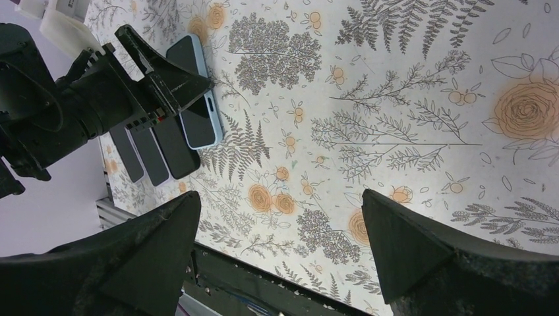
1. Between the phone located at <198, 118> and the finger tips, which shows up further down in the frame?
the finger tips
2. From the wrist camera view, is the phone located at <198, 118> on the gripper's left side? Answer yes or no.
yes
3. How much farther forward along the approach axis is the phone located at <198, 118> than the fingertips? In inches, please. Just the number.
8.6
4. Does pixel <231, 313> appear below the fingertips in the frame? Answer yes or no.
yes
